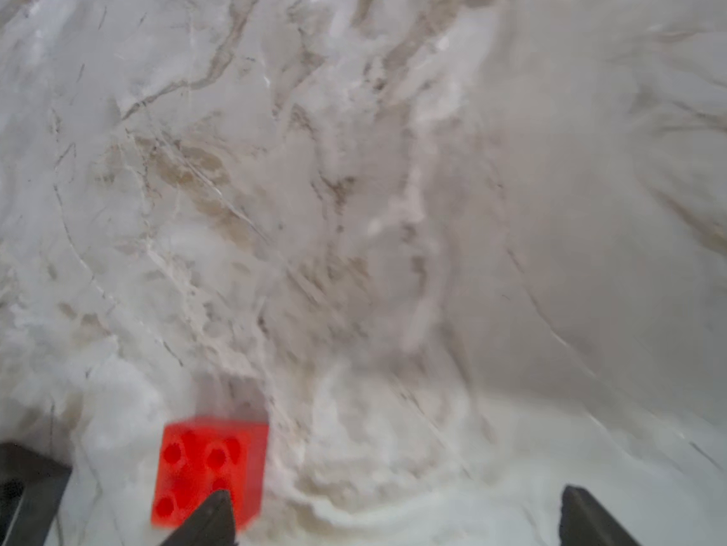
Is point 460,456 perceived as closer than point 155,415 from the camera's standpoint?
Yes

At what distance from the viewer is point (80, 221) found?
0.664 feet

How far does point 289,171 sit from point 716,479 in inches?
7.64

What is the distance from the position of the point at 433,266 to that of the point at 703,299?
0.332 ft

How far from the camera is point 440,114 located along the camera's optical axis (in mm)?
179

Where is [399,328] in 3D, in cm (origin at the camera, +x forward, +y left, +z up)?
(16.8, -1.5, -2.0)

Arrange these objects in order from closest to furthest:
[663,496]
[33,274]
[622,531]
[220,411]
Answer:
[622,531]
[663,496]
[220,411]
[33,274]

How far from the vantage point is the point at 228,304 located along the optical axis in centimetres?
18.3

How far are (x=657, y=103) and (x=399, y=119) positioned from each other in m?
0.105

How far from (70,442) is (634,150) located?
25.3 cm

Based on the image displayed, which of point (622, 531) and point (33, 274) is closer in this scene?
point (622, 531)

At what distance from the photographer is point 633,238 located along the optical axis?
157 millimetres

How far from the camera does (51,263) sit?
20.2 centimetres

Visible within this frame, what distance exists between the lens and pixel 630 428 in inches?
5.78

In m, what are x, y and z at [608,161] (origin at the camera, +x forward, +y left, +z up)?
(0.163, -0.098, 0.042)

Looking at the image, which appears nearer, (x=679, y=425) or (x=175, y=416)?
(x=679, y=425)

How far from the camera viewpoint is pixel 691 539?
138 millimetres

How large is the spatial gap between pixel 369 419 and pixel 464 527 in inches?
1.93

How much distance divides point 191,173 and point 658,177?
19.5cm

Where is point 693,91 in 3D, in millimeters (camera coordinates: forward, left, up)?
(161, -133, 68)

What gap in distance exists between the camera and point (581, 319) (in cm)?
15.6

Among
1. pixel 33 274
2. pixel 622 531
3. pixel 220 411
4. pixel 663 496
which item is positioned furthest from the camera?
pixel 33 274

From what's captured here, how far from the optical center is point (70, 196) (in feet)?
0.674
